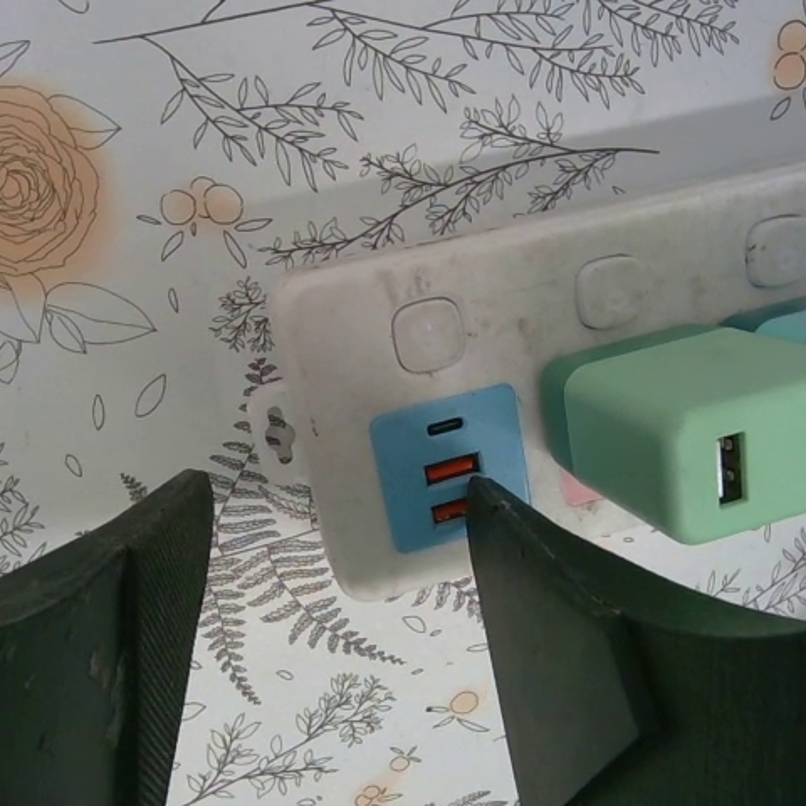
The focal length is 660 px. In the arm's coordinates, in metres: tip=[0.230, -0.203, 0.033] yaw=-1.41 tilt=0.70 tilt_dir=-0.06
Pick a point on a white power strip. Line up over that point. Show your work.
White power strip: at (541, 289)
Where the gripper would land: (336, 487)
Offset right in the image ≈ 0.044 m
Offset up in the image ≈ 0.045 m
Image right, in the arm's axes = (cos(yaw), sin(yaw)) = (cos(-1.41), sin(-1.41)) = (0.160, -0.987)
Image up, in the arm's axes = (-sin(yaw), cos(yaw)) = (0.987, 0.160)
Move = offset right * image right + offset up * image up = 0.044 * (0.160, -0.987) + 0.045 * (0.987, 0.160) = (0.051, -0.036) m
New position = tip + move = (0.230, -0.203) + (0.051, -0.036) = (0.281, -0.239) m
Distance to move = sqrt(0.051^2 + (-0.036)^2) = 0.062 m
Lined up before moving (within 0.02 m)? 0.062 >= 0.02, so no
